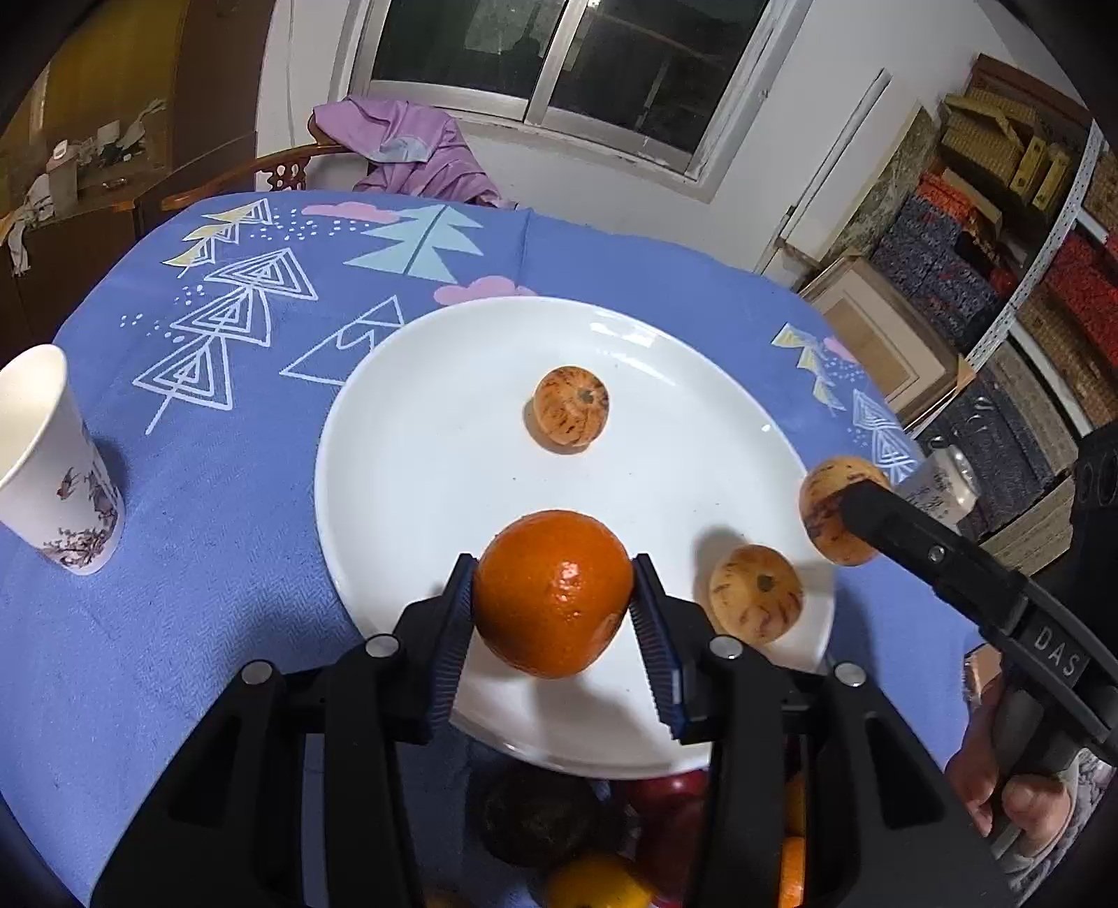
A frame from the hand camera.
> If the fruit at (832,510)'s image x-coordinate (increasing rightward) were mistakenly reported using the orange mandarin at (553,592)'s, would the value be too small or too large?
Too small.
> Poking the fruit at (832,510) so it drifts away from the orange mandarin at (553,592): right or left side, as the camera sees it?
Left.
